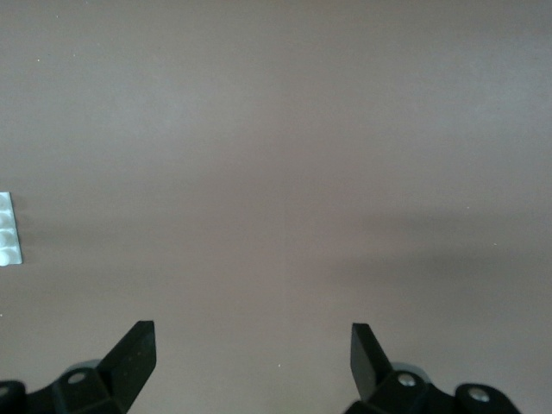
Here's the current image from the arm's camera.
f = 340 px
From the camera, how far is the spot at [252, 238] in meters? Round it. Number only.
0.57
Give me the depth of the spot at [299, 86]. Measure in meters. Round it. Number only.
0.52
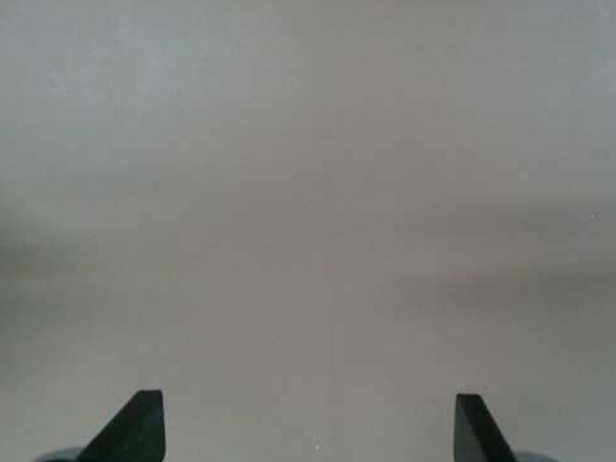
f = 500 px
From the camera, how far is the spot at [406, 353] in meters? Round it. Number only.
0.58
Give me the depth of the spot at [373, 438]. Measure in meters. Round it. Number only.
0.61
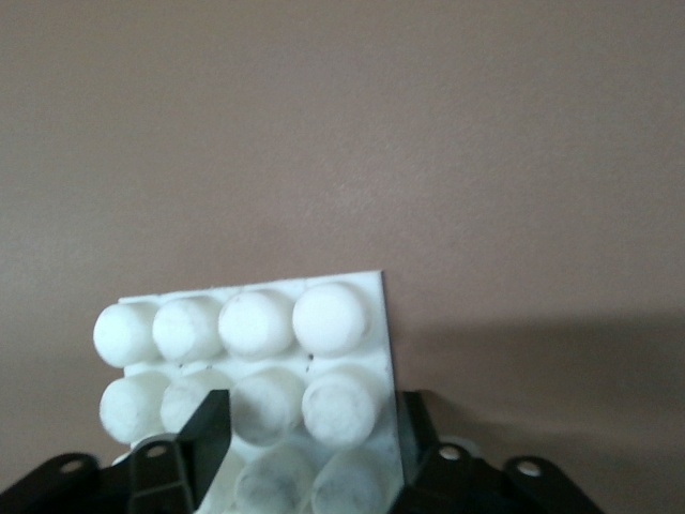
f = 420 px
From the camera, how far is the spot at [503, 24] in meters? Round it. Number only.
0.16
Give me the depth of the spot at [539, 80]. Measure in meters. Round it. Number only.
0.15
